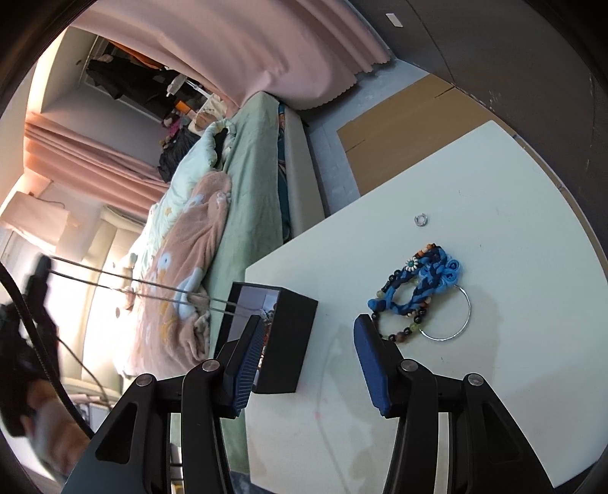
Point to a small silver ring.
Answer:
[421,219]

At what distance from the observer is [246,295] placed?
307mm

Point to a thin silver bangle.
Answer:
[456, 315]

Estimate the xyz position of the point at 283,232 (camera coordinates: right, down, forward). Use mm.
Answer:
(-62, -77, 602)

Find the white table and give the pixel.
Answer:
[507, 361]

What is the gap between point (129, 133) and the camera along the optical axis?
59.25 inches

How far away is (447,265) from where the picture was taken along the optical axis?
16.8 centimetres

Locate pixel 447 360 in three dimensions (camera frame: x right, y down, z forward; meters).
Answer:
(0.112, 0.078, 0.151)

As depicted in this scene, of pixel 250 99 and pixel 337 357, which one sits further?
pixel 250 99

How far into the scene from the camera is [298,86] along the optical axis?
109.5 cm

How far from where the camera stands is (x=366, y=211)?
0.863 feet

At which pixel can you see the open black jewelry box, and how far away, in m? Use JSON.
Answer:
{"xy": [281, 342], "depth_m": 0.226}

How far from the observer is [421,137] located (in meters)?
0.753

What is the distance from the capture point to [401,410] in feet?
0.204

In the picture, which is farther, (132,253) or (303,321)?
(132,253)

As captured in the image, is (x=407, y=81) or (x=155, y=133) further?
(x=155, y=133)

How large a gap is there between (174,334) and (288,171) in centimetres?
64.9

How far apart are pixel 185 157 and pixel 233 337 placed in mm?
947

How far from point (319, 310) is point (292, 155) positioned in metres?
0.766

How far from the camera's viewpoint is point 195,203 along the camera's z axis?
624 millimetres

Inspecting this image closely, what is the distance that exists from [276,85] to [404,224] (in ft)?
4.418
